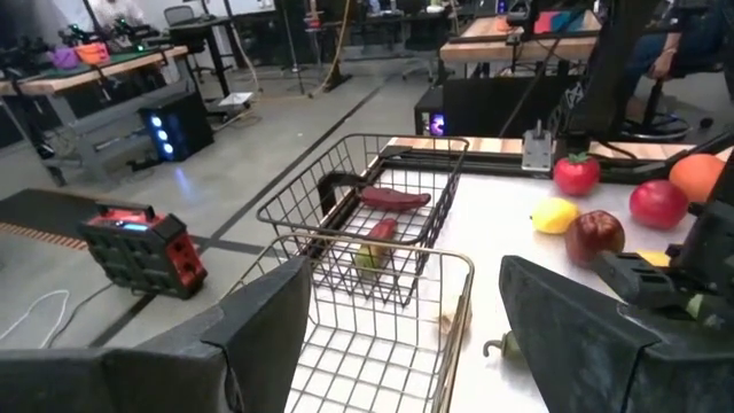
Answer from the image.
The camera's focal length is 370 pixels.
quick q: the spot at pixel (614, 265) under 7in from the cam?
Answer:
no
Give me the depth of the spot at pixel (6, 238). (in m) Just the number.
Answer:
2.64
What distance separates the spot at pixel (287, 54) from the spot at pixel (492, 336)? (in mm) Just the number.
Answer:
5722
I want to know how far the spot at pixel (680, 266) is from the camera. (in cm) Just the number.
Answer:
29
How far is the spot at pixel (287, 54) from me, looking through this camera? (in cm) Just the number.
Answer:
542
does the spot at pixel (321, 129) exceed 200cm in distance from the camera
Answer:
yes
